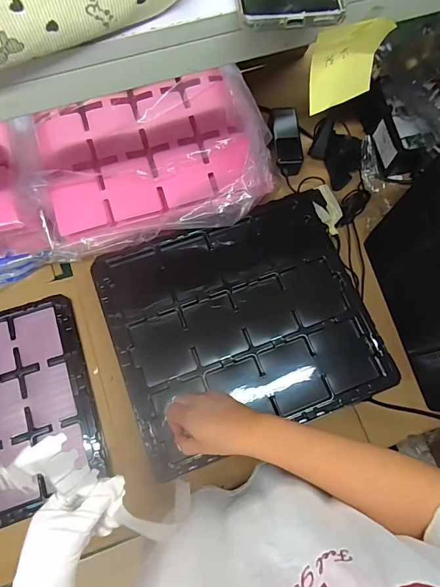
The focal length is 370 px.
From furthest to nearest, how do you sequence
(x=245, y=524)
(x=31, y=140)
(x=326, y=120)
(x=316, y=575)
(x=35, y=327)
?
(x=326, y=120), (x=35, y=327), (x=31, y=140), (x=245, y=524), (x=316, y=575)

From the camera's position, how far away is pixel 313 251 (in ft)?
1.97

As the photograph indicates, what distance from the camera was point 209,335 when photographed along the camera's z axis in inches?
22.07

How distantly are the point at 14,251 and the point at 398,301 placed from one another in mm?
652

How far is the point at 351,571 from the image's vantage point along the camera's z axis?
0.26 meters

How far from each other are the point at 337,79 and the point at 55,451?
1.429ft

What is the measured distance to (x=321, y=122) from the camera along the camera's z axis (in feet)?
2.42

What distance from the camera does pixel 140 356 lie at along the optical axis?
54.4cm

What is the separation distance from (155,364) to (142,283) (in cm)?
12.6

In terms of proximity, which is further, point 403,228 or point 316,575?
point 403,228

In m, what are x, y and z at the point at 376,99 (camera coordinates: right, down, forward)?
(0.297, -0.367, 0.709)

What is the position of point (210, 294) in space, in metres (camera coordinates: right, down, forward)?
(-0.015, 0.002, 0.574)

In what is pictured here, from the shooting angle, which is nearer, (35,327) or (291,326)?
(291,326)

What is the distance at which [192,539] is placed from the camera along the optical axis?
398 mm

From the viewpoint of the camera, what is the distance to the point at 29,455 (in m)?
0.32

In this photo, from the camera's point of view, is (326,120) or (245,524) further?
(326,120)

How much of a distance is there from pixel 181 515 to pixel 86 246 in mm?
398

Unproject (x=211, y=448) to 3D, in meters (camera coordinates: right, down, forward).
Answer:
(-0.010, 0.187, 0.452)

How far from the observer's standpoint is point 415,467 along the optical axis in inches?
14.96

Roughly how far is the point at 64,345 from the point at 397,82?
756 mm

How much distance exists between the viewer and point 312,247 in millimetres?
602

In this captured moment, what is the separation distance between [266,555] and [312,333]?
303mm

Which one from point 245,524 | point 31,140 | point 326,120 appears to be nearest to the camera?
point 245,524
